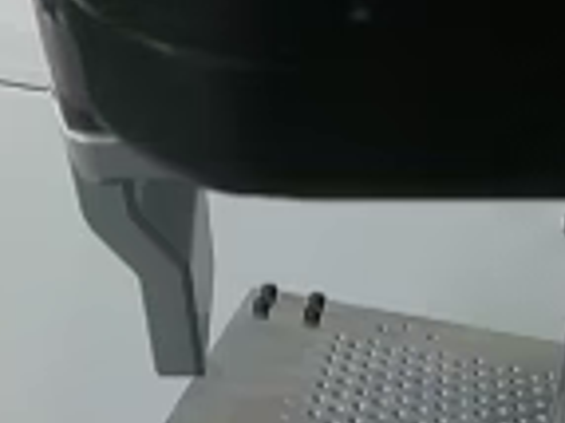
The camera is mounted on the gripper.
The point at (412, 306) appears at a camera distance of 3.9 feet.
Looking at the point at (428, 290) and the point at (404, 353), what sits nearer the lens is the point at (404, 353).
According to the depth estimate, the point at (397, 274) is 3.9 feet from the camera.
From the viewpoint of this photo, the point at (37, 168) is 4.0 feet away.
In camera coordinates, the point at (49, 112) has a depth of 4.0 feet.
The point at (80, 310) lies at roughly 4.1 feet from the camera.
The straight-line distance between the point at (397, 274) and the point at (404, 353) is 1.8 feet.
